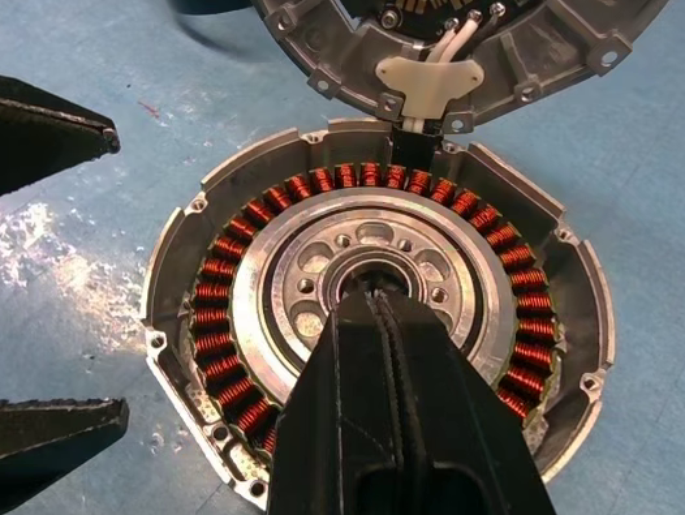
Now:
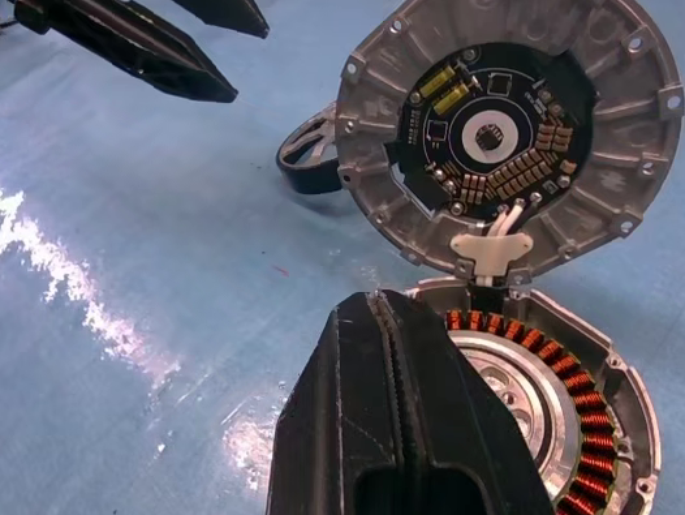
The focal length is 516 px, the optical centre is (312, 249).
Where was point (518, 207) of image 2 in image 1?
[472, 24]
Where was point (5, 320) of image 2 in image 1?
out of view
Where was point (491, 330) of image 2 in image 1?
[415, 190]
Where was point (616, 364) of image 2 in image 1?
[565, 237]
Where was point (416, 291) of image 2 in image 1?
[323, 134]
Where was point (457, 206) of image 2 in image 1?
[391, 15]
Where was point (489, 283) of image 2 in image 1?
[418, 129]
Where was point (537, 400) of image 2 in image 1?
[467, 277]
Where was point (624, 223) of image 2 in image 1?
[607, 54]
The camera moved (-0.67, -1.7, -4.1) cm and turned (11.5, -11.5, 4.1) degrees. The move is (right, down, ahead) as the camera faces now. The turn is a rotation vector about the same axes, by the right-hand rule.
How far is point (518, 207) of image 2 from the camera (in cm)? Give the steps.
Same point in image 1: (472, 24)
Lens distortion: small
With the camera's turn undone = (472, 24) rotated by (-11.5, 11.5, -4.1) degrees = (565, 112)
Parallax in y = 112 − 207 = -95 px
Pixels from centre = 112 − 249 = -137 px
Depth = (focal length × move down − pixels from centre × move ahead) ÷ parallax = (516 × (-1.7) − (-137) × (-4.1)) ÷ (-95) = (-877.2 − 561.7) ÷ (-95) = -1438.9 ÷ (-95) = 15.1 cm
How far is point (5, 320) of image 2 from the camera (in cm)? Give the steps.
Same point in image 1: out of view, so can't triangulate
Depth ≈ 24.4 cm
